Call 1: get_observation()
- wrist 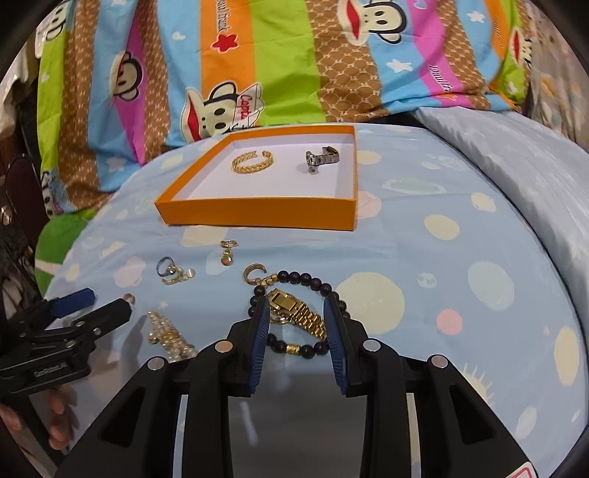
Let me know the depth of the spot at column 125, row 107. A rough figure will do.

Roughly 443 mm

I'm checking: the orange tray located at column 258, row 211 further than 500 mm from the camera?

No

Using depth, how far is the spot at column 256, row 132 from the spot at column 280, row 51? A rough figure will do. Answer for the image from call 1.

Roughly 280 mm

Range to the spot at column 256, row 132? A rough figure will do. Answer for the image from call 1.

Roughly 339 mm

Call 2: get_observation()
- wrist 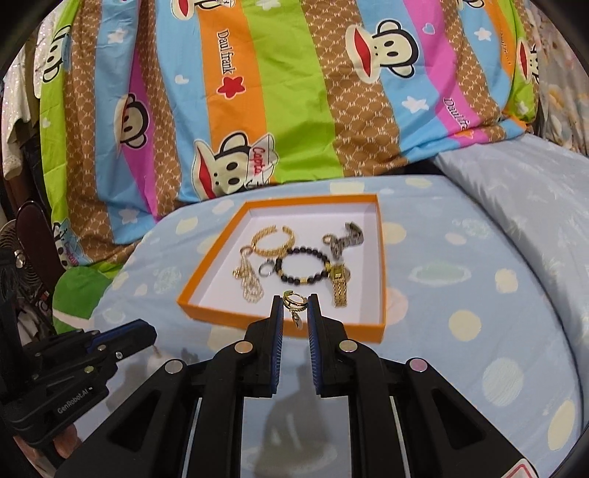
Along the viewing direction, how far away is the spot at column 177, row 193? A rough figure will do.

Roughly 507 mm

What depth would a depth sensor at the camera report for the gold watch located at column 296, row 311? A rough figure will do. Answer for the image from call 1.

Roughly 132 mm

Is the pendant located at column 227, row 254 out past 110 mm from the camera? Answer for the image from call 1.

Yes

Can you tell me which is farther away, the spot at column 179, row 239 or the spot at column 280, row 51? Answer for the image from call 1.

The spot at column 280, row 51

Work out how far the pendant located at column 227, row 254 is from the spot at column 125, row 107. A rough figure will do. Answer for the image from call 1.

Roughly 678 mm

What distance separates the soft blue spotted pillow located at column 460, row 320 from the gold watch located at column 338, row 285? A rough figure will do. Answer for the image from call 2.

Roughly 130 mm

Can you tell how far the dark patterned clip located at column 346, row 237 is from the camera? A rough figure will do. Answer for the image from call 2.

Roughly 276 mm

